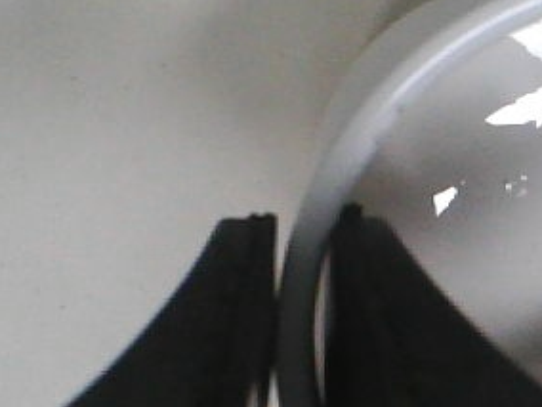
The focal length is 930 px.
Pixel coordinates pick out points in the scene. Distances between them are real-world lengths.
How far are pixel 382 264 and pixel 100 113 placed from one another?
11.2 cm

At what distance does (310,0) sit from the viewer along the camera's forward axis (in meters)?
0.197

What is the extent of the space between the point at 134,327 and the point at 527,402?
0.139 m

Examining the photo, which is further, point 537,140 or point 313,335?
point 537,140

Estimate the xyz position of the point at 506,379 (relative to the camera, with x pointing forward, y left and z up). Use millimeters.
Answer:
(81, -20, -15)

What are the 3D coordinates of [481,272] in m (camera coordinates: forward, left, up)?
(0.199, -0.044, -0.014)

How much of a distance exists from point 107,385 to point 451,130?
12.5 centimetres

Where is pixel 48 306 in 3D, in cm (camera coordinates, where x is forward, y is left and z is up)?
(20.7, 4.7, -2.1)

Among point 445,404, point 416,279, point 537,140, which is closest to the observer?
point 445,404

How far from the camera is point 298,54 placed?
19.9 centimetres

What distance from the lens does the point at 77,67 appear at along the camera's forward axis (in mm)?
200

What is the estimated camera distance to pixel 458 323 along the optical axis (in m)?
0.091

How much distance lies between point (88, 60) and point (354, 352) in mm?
120

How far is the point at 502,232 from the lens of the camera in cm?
19.7

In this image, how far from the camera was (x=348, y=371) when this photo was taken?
0.337ft

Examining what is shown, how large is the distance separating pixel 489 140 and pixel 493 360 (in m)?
0.113

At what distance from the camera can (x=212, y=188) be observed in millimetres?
204

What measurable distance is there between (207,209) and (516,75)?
7.1cm

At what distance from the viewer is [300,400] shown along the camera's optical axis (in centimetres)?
11.5

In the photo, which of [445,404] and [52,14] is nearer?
[445,404]

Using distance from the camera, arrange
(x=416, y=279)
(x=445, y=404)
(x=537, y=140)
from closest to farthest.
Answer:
(x=445, y=404) < (x=416, y=279) < (x=537, y=140)

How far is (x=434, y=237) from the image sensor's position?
0.199 metres

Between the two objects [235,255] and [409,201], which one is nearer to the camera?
[235,255]
